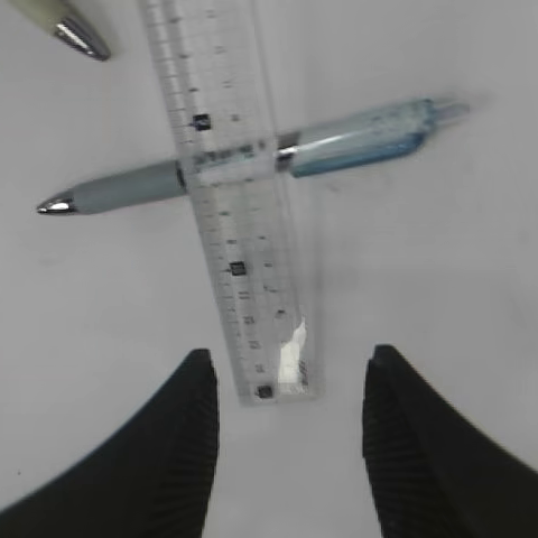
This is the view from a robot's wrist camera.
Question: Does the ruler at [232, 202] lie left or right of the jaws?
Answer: Left.

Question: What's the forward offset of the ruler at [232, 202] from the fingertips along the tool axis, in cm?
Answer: Estimated 7.9 cm.

